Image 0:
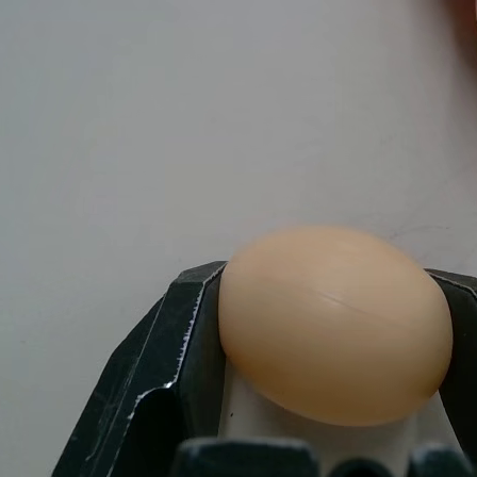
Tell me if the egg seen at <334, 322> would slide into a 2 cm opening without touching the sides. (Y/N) N
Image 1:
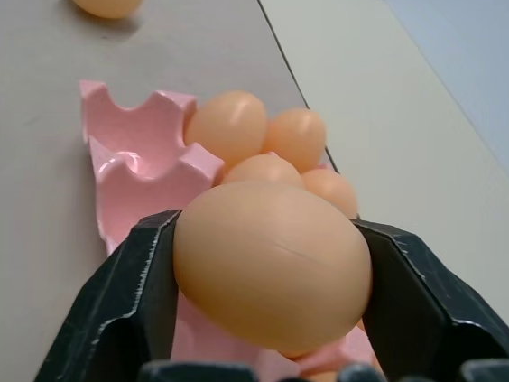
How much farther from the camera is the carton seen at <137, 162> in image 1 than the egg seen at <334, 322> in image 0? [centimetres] 10.1
